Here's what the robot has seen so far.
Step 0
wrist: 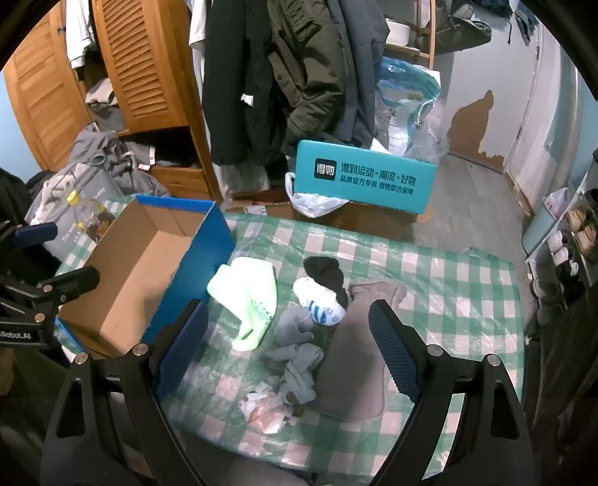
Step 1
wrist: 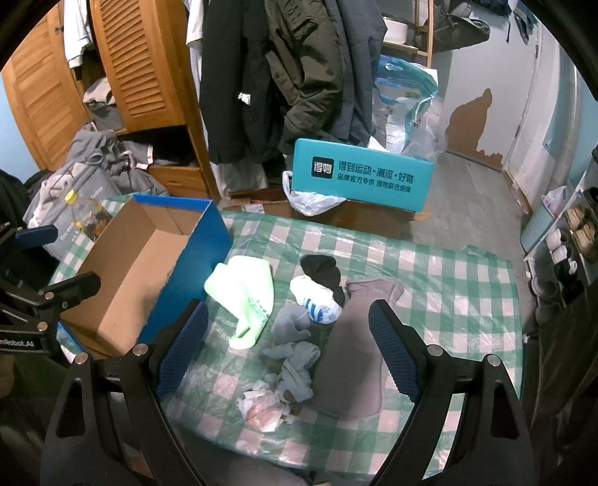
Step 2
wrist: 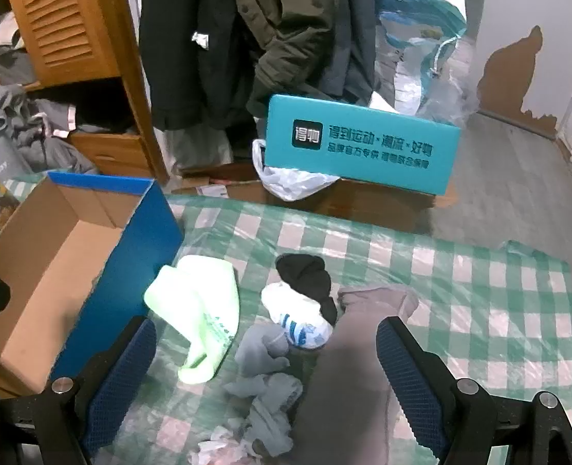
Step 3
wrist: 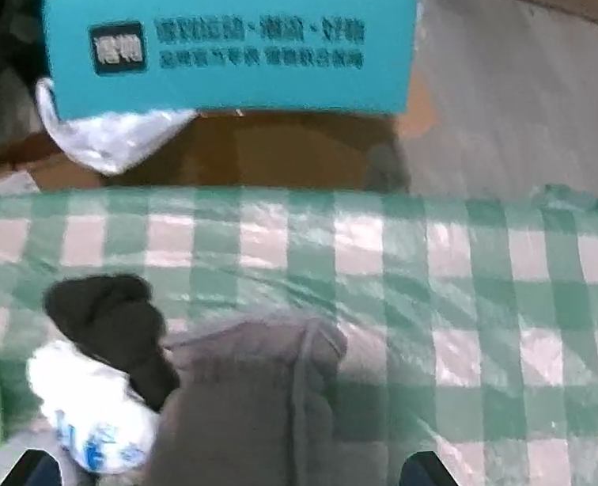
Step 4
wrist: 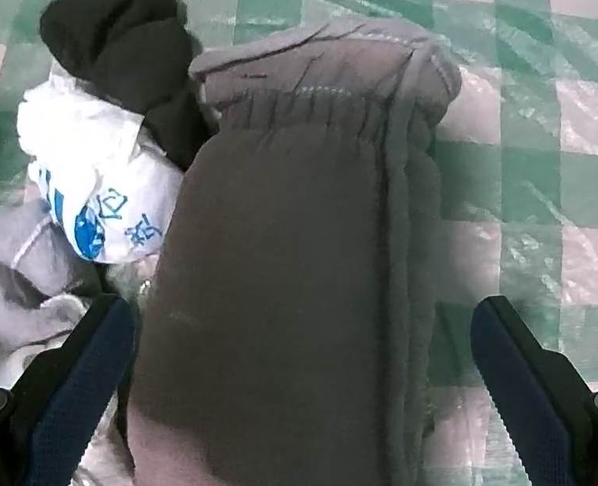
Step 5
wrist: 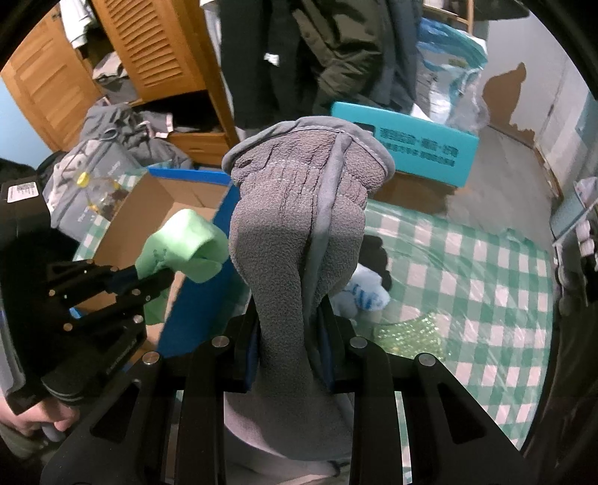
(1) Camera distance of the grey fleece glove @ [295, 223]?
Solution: About 98mm.
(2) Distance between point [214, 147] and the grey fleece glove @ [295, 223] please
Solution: About 922mm.
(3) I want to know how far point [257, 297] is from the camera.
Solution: About 98mm.
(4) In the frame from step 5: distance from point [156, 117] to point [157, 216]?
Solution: About 756mm.
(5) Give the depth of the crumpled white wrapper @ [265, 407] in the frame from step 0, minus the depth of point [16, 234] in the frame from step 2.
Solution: -106mm.
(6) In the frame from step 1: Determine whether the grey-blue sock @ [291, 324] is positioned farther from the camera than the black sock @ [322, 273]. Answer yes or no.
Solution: No.
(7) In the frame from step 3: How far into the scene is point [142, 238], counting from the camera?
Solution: About 307mm.
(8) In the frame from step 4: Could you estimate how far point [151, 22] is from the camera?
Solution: About 172mm.
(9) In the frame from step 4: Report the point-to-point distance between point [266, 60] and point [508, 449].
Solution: About 179mm.
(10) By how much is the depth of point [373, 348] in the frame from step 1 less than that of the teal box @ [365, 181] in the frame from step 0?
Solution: 252mm.
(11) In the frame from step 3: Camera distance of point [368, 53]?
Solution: About 436mm.
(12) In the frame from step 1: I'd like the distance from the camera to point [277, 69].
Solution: About 484mm.
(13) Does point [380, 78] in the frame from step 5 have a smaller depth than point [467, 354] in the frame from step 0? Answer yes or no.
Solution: No.
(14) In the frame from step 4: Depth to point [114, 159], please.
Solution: About 152mm.
